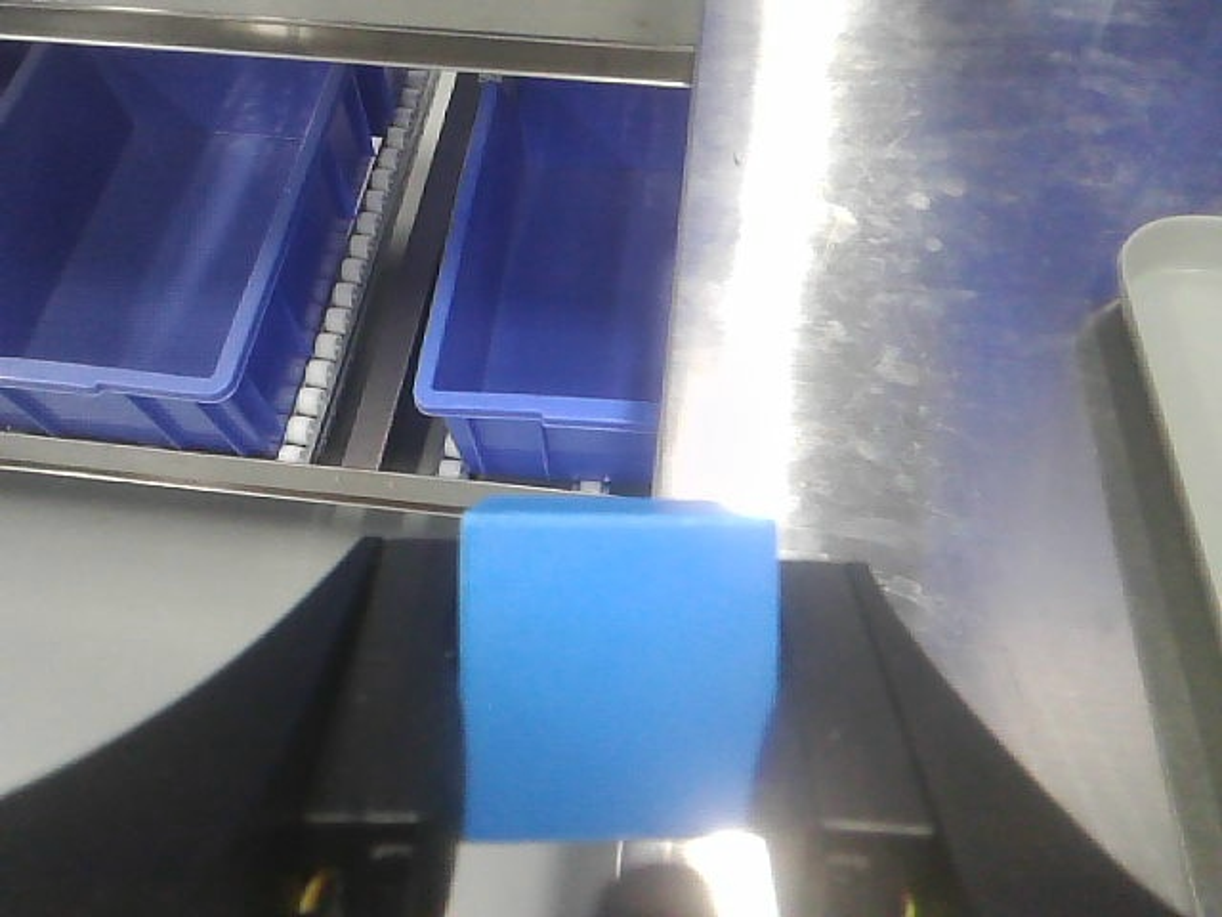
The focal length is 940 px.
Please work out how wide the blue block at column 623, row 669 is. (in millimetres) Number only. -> 32
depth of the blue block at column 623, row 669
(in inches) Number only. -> 3.8
